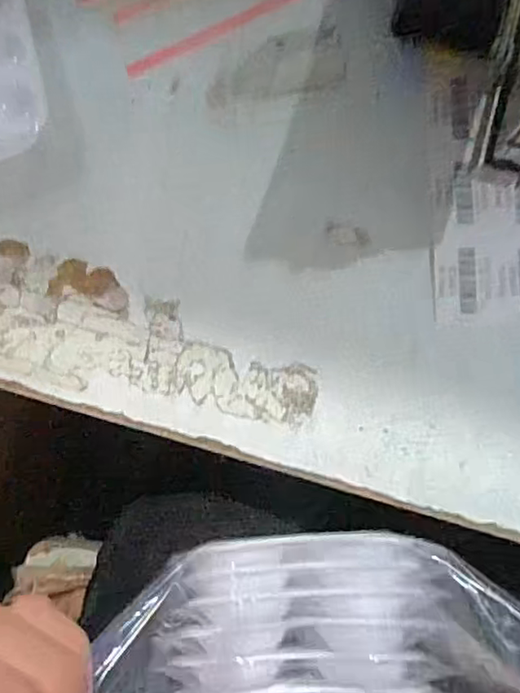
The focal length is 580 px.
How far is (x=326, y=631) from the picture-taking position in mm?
209

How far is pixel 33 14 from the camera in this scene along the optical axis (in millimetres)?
381

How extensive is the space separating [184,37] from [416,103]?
0.166 metres

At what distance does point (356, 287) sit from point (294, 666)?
24.9cm

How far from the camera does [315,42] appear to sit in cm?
40.8

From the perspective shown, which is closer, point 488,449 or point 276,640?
point 276,640

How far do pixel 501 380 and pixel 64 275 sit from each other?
297mm

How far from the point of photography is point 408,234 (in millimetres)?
400

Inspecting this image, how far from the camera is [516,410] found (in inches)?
15.59

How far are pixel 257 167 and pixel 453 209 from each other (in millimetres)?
134

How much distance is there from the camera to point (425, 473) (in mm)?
387

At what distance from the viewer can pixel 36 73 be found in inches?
14.84

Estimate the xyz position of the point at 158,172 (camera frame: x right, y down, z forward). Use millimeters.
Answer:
(-71, -120, 395)

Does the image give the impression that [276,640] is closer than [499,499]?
Yes

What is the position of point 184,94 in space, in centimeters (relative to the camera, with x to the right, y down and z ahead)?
(-5.3, -17.5, 40.2)

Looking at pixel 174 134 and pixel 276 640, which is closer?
pixel 276 640

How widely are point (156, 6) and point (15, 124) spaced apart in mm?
131

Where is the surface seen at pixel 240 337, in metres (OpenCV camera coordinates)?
(-0.014, -0.006, 0.386)

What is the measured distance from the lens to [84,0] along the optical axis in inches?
15.52

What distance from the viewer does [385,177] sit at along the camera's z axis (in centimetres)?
40.2

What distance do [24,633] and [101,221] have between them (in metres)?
0.290
